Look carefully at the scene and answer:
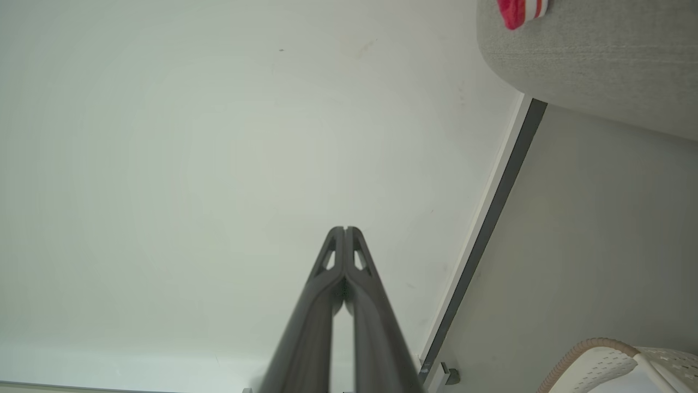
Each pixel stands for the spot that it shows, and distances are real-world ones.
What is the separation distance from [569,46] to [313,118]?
1.439 ft

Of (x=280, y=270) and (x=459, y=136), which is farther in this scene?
(x=280, y=270)

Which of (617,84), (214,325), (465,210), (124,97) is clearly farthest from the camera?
(214,325)

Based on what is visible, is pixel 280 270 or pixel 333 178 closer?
pixel 333 178

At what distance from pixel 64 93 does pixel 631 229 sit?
102.1cm

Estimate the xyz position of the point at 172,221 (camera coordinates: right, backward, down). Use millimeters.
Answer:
(-425, -636, 62)

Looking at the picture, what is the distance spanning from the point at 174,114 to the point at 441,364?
3.126 ft

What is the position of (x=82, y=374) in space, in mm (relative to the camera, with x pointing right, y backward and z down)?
(-945, -880, 633)

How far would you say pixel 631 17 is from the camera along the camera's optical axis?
134 mm

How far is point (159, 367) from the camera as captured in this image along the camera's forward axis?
0.884 m

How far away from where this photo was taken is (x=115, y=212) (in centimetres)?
61.3

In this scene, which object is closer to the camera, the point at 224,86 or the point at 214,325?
the point at 224,86

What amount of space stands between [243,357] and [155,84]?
85.6cm

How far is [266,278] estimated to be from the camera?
0.736 meters

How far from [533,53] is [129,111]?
667mm

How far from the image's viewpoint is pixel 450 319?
860 millimetres

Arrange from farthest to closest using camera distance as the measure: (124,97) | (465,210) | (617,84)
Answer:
(465,210) > (124,97) > (617,84)

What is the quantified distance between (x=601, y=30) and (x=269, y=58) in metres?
0.486

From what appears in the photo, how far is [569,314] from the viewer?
47.5 cm

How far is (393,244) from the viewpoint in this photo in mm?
714

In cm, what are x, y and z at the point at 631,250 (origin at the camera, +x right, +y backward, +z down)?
(43.2, -38.0, 8.1)

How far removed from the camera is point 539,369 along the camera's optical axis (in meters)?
0.528

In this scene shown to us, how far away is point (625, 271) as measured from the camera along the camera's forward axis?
0.386 metres
